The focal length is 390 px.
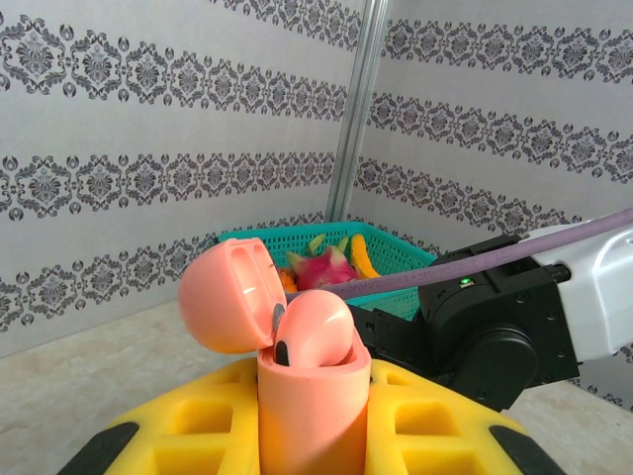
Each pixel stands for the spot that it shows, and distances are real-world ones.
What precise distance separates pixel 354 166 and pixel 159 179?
1.463 feet

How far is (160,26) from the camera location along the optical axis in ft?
1.53

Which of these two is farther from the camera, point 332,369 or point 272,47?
point 272,47

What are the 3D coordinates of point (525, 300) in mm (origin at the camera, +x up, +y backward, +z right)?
(-28, -182, 102)

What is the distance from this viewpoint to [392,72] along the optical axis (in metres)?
0.77

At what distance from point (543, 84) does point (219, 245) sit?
0.71 metres

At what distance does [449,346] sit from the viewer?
195 millimetres

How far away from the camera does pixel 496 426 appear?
0.200ft

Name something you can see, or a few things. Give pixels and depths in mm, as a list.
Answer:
- case [313,416]: 64 mm

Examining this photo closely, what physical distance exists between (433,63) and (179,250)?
562 mm

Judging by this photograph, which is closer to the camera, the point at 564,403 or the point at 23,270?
the point at 23,270

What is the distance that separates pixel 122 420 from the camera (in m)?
0.06

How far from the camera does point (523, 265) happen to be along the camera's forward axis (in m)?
0.20

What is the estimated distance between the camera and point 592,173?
23.50 inches

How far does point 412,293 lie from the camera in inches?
24.27

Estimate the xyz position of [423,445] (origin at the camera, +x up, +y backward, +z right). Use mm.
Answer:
(-30, -56, 17)

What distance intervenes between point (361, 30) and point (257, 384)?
2.715 ft
